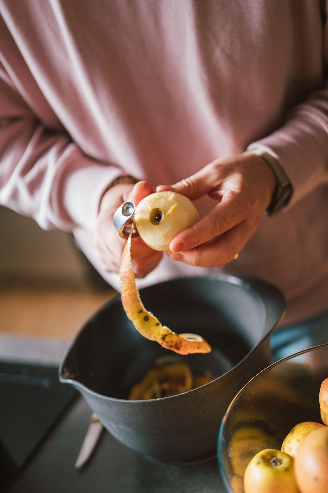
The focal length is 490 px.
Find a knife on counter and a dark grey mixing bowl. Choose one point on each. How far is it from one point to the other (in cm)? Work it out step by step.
Knife on counter: pixel (89, 440), depth ~ 58.9 cm
Dark grey mixing bowl: pixel (134, 355), depth ~ 61.8 cm
Offset in the image plane ~ 10.8 cm
Depth offset = 61.8 - 58.9 = 2.9 cm
Total distance = sqrt(offset in the image plane**2 + depth offset**2) = sqrt(10.8**2 + 2.9**2) = 11.2 cm
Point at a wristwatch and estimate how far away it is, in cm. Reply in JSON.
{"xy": [281, 181], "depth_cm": 56.2}
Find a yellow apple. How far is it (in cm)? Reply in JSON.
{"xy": [163, 218], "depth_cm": 48.1}
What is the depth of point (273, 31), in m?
0.532
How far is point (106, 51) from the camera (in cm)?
56.5
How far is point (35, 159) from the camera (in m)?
0.686
